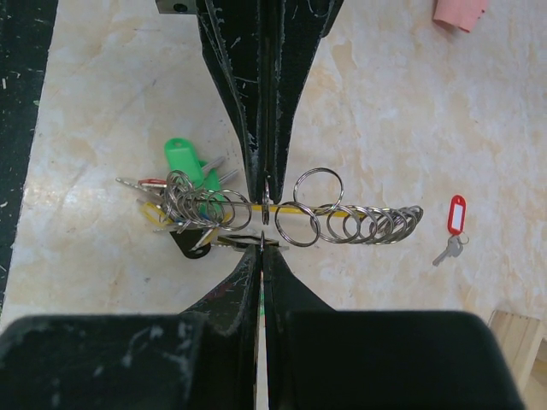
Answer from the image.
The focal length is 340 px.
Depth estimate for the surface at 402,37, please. 374 millimeters.
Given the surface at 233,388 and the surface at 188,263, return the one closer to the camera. The surface at 233,388.
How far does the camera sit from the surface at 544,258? 475 millimeters.
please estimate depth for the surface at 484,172 425 millimeters.
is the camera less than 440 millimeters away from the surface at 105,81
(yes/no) Yes.
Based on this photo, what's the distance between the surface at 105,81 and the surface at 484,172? 436 millimeters.
